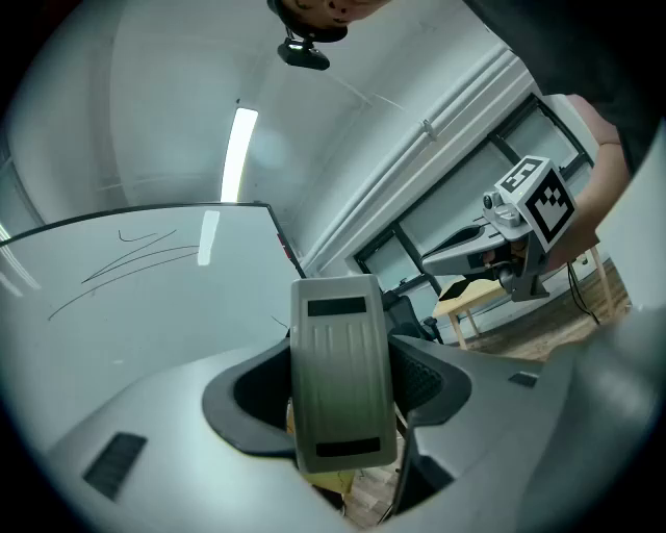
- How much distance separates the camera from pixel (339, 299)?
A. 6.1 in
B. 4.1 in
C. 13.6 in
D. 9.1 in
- B
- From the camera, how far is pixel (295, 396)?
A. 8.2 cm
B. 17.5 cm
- A
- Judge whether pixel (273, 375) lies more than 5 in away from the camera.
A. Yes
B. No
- B
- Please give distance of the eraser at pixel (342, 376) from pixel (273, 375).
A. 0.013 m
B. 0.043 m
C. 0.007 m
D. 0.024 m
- B
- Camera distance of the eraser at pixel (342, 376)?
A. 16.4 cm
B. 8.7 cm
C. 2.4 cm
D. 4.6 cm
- B
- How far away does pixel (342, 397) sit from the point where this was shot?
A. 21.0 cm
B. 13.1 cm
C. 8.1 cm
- C
